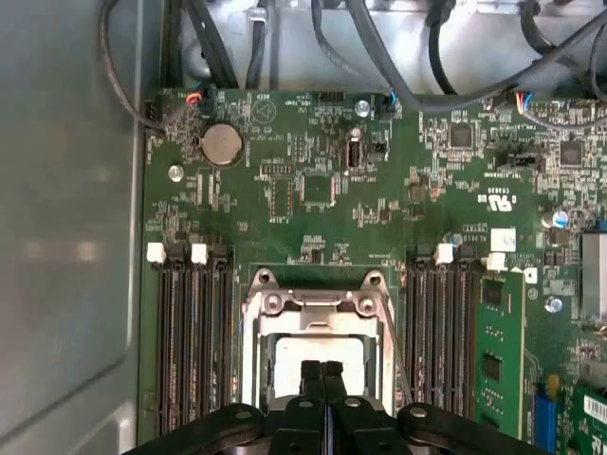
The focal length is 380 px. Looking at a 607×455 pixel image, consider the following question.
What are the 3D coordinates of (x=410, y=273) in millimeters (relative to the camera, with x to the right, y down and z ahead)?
(55, 21, 188)

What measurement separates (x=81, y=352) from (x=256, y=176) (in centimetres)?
10.8

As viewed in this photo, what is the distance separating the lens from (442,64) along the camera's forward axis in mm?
206

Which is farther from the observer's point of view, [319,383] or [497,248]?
[497,248]

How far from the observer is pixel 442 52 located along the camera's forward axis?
206mm

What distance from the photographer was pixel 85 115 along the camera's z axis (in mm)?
143

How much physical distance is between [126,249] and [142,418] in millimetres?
86

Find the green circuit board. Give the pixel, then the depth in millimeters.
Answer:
(313, 190), 192 millimeters

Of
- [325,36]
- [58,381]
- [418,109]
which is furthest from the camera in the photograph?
[325,36]

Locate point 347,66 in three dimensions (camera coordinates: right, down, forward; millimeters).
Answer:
(25, -89, 202)

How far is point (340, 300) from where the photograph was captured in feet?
0.607

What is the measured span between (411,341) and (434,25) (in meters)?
0.167

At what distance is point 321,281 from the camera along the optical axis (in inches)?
7.50

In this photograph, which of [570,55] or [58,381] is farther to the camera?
[570,55]

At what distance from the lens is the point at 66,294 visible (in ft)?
0.437

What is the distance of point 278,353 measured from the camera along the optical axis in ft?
0.594

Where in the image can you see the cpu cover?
(318, 305)

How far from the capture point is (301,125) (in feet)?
0.632

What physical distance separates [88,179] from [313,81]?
126 mm
